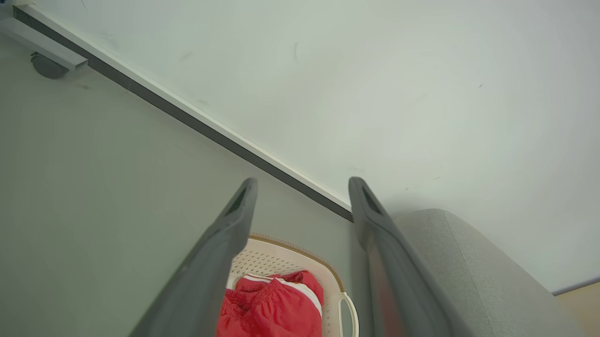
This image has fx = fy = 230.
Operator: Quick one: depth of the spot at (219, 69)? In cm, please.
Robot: Roughly 57.3 cm.
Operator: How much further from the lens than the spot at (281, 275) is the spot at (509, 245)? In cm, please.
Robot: Roughly 40.2 cm.
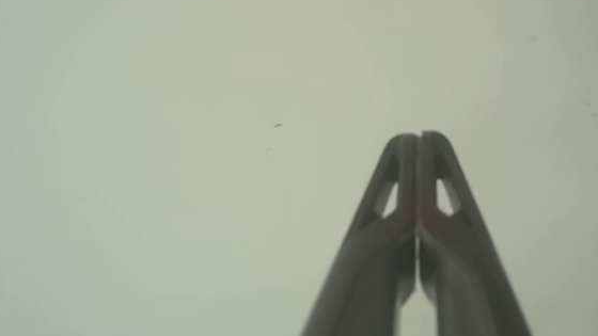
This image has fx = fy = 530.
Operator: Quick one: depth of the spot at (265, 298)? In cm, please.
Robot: Roughly 72.8 cm.
